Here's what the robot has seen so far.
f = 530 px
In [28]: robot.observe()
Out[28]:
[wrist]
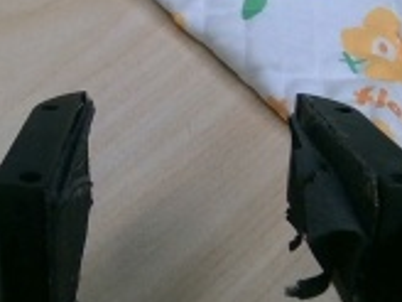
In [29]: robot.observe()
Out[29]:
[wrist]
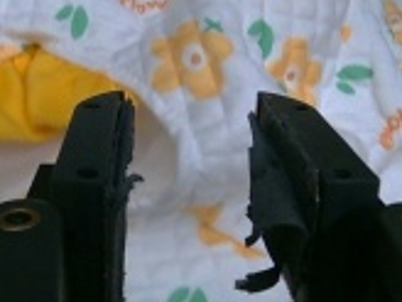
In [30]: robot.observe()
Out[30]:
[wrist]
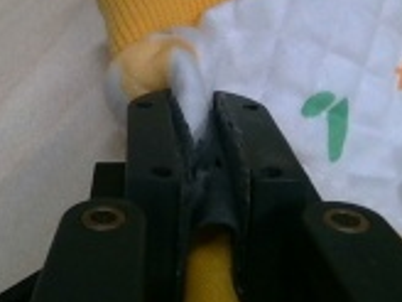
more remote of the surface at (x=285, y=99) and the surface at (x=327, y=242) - the surface at (x=285, y=99)
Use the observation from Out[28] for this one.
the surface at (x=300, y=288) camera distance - 129 millimetres
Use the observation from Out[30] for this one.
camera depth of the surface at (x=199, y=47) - 97 millimetres
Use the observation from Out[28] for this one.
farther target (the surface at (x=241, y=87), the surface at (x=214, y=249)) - the surface at (x=241, y=87)
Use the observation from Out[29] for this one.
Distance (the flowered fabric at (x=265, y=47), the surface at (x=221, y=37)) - 24 millimetres
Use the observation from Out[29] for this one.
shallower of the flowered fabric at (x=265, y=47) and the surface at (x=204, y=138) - the surface at (x=204, y=138)
